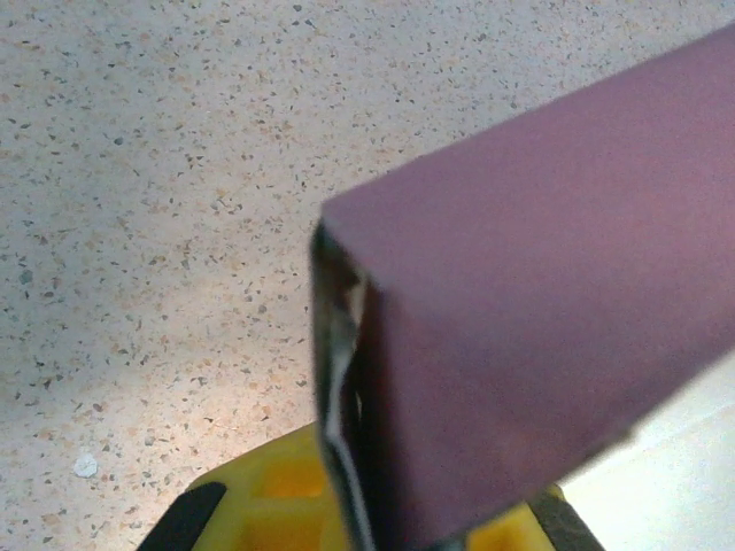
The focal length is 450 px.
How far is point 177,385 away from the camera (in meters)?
0.172

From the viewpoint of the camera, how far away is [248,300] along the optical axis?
18.7 cm

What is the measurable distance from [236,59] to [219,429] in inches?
6.41

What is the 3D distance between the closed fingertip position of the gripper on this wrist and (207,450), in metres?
0.106

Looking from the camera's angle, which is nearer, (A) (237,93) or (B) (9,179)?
(B) (9,179)

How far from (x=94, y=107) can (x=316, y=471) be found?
7.06 inches

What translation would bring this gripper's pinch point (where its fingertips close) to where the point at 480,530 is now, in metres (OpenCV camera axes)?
(0.014, -0.001, -0.035)

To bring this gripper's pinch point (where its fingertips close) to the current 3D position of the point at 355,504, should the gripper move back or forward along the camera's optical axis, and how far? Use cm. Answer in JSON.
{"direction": "back", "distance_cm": 3.4}

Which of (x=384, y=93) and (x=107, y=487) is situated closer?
(x=107, y=487)

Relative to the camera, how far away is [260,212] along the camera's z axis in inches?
7.69

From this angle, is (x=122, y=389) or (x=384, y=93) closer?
(x=122, y=389)

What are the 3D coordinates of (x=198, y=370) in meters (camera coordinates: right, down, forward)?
(-0.067, 0.038, 0.175)

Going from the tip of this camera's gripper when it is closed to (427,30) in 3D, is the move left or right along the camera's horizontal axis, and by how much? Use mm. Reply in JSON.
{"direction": "right", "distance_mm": 32}

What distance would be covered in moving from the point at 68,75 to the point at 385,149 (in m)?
0.138

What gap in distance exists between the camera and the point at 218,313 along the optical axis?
0.597ft

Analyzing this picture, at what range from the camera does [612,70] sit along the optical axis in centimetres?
29.2

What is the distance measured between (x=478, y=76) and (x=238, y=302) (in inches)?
7.21

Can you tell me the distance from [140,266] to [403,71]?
0.531ft

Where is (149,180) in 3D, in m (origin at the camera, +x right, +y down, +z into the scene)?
(-0.089, -0.039, 0.182)

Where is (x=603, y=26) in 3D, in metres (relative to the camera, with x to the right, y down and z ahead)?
(0.159, -0.168, 0.299)

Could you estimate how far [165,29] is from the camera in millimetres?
196

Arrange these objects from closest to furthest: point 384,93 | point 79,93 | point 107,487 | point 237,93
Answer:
point 107,487 < point 79,93 < point 237,93 < point 384,93

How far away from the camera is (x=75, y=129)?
176 millimetres

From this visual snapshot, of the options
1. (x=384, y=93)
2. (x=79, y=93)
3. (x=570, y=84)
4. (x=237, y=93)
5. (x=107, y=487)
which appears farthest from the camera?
(x=570, y=84)

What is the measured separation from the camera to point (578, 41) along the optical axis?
0.287m

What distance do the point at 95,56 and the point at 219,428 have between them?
0.161m

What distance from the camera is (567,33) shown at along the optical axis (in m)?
0.285
